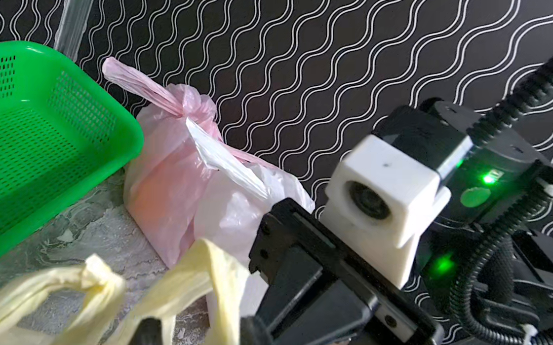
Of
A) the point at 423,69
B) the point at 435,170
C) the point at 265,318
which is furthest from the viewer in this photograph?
the point at 423,69

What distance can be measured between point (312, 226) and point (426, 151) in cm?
8.4

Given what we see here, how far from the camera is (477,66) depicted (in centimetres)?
55.1

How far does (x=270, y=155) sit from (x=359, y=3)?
296 millimetres

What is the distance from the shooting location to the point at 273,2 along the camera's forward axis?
56.9 centimetres

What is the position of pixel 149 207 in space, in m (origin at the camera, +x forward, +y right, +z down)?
(0.478, -0.194, 0.050)

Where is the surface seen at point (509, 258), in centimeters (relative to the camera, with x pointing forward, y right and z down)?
(24.8, 14.1, 4.9)

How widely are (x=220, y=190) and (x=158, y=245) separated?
131mm

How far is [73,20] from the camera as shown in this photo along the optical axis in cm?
64.4

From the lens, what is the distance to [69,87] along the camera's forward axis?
1.645 ft

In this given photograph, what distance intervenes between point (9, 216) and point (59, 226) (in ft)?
0.209

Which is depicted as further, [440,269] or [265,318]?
[440,269]

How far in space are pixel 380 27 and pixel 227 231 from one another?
0.383m

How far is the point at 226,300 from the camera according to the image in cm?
10.1

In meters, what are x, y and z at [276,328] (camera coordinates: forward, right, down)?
(0.162, -0.002, 0.068)

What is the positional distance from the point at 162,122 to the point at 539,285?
458mm

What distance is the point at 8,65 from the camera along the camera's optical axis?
1.442 ft

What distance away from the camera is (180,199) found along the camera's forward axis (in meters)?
0.471

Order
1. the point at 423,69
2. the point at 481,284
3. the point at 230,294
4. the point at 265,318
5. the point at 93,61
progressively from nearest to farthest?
the point at 230,294 < the point at 265,318 < the point at 481,284 < the point at 423,69 < the point at 93,61

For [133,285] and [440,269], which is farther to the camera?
[133,285]

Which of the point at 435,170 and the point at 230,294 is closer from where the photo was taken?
the point at 230,294

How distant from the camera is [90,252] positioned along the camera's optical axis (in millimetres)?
431

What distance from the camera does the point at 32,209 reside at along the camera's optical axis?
40.4 cm
